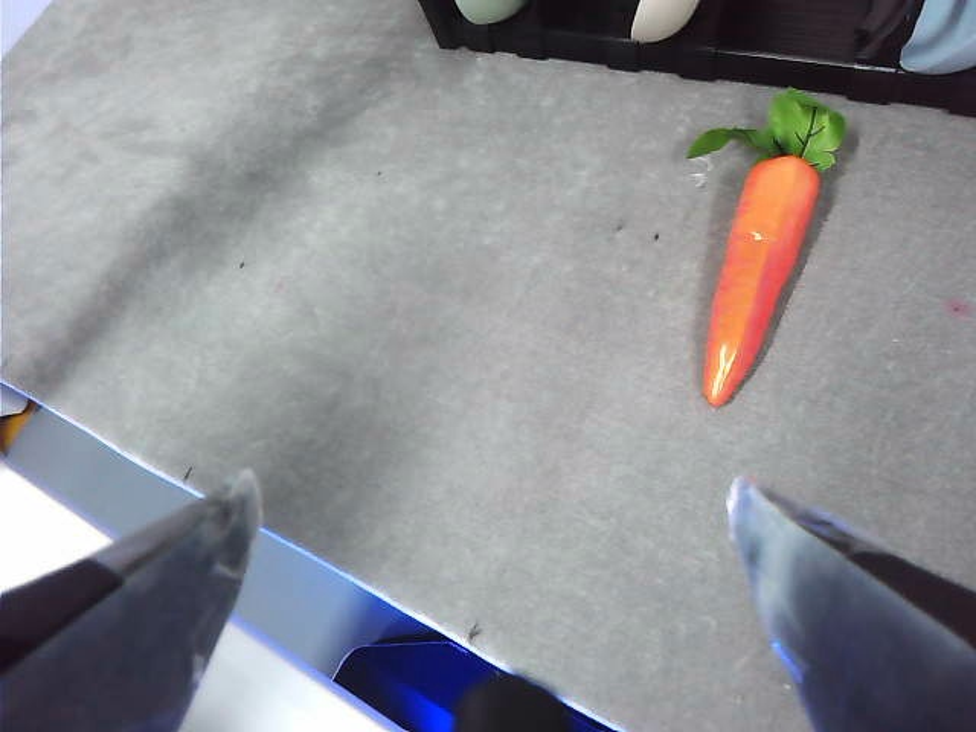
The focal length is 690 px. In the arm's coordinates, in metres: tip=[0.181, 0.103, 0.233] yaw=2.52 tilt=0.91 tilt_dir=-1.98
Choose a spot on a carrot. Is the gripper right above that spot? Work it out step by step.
Carrot: at (801, 138)
Going straight down, the gripper lands at: (619, 646)
Offset right in the image ≈ 0.123 m
Offset up in the image ≈ 0.256 m
Image right, in the arm's axes = (cos(yaw), sin(yaw)) = (cos(2.52), sin(2.52)) = (-0.813, 0.582)
Image up, in the arm's axes = (-sin(yaw), cos(yaw)) = (-0.582, -0.813)
Move = offset right × image right + offset up × image up = 0.123 × (-0.813, 0.582) + 0.256 × (-0.582, -0.813) = (-0.249, -0.137) m
New position = tip + move = (0.181, 0.103) + (-0.249, -0.137) = (-0.068, -0.034) m
Distance to move = √((-0.249)² + (-0.137)²) = 0.284 m
Lined up (within 0.02 m)? 0.284 ≥ 0.02, so no
